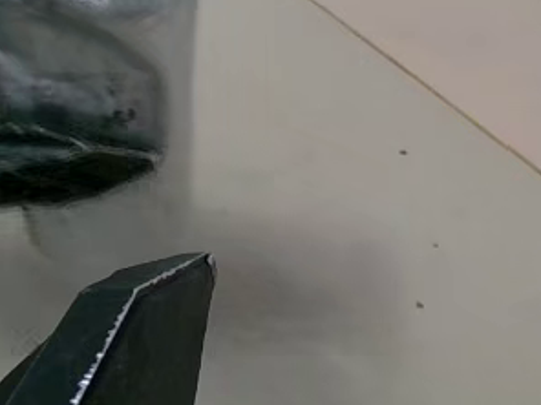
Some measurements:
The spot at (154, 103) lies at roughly 0.21m from the camera.
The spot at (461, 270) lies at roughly 0.28m from the camera.
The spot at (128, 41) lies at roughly 0.19m from the camera.
